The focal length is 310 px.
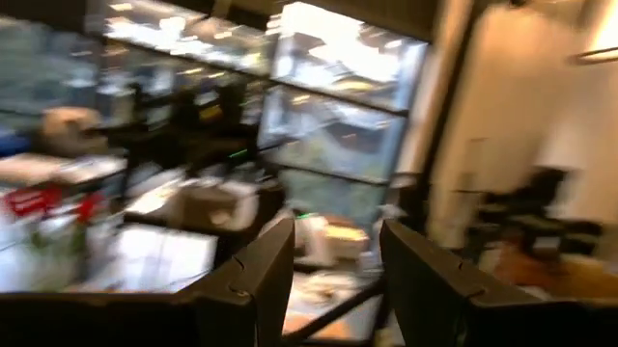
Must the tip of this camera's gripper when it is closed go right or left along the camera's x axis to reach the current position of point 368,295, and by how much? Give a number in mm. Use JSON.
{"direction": "right", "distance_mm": 116}

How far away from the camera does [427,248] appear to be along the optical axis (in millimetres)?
79

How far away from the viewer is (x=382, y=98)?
3.57 metres

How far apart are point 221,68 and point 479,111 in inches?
107.77

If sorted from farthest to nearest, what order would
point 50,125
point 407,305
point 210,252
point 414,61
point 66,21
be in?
1. point 414,61
2. point 66,21
3. point 50,125
4. point 210,252
5. point 407,305

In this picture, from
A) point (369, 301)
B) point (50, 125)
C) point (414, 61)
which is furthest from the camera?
point (414, 61)

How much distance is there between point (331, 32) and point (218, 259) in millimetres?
2921

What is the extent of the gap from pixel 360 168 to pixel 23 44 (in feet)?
11.36

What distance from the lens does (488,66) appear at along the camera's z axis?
319.7cm

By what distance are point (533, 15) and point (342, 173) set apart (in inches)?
98.36

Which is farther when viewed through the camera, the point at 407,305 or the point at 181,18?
the point at 181,18

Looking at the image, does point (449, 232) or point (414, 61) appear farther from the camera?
point (414, 61)

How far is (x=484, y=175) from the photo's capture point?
3510mm

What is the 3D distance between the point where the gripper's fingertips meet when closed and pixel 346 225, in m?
3.73

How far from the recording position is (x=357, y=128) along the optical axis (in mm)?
3623

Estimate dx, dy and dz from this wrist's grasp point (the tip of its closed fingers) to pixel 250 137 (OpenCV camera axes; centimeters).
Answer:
(-11.3, -8.5, 41.2)

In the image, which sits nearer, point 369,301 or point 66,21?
point 369,301

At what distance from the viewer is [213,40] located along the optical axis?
3.08 metres

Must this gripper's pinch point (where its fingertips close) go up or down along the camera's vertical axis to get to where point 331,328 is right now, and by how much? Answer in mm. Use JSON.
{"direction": "down", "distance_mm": 379}

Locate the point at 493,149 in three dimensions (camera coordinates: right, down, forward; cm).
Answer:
(200.8, -29.6, 342.6)

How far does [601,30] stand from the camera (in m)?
2.62

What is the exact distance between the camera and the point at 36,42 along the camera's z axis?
2.77 m

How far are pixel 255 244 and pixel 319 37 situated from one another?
138.06 inches

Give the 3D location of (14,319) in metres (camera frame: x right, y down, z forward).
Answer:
(-0.034, 0.016, 0.035)

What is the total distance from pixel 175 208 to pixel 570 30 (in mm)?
3923

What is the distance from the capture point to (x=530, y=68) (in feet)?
10.45

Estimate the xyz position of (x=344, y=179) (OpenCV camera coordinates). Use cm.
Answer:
(38.3, 3.8, 372.6)
